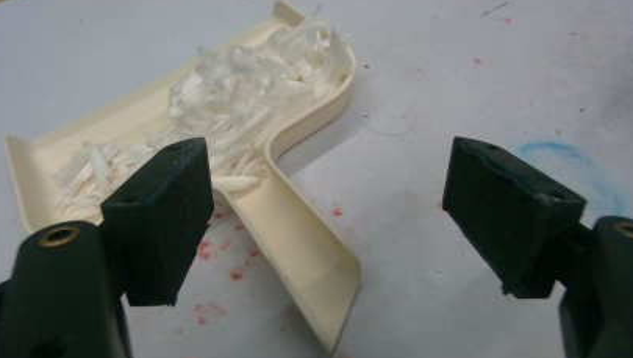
Query: Of point [91, 33] and point [432, 307], is the latter farther from the camera? (Y/N)
Result: N
Query: What distance is there between point [432, 307] and point [91, 33]? Measure in millimeters. Tell me briefly.
Result: roughly 293 mm
Query: Point [536, 110] and point [118, 97]: which is further from the camera? Answer in a sentence.
Result: Point [118, 97] is further away.
Query: Is point [8, 138] out past 420 mm from the camera? (Y/N)
Result: N
Query: Estimate how far from the lens point [139, 252] is. Measure in millimeters. Tell me briefly.
Result: Depth: 72 mm.
Query: how far away is point [139, 252] from point [214, 316]
Measure in millimeters. Answer in a sentence.
Result: My estimate is 74 mm.
Query: Compute the depth of point [214, 316] in camera coordinates. Measure in millimeters. Tell me briefly.
Result: Depth: 135 mm.
